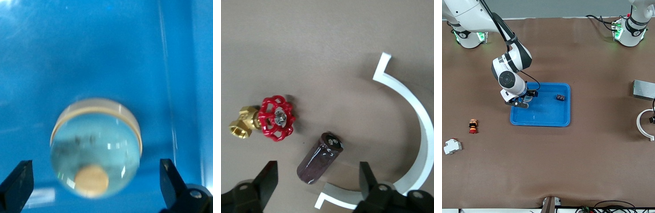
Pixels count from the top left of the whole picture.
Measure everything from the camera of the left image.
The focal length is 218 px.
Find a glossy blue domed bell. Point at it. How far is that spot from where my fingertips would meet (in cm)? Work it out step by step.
Where the fingertips would meet: pixel (96, 163), depth: about 16.4 cm
Glossy blue domed bell: pixel (96, 154), depth: about 12.4 cm
Ahead = object depth - fingertip depth = 12.4 - 16.4 = -4.0 cm
Right of the fingertips: about 0.3 cm
Down from the fingertips: about -2.0 cm
Distance = sqrt(ahead^2 + right^2 + down^2) = sqrt((-4.0)^2 + 0.3^2 + (-2.0)^2) = 4.5 cm
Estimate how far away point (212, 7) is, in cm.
10.8
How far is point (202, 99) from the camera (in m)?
0.121
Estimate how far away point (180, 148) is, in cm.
15.5
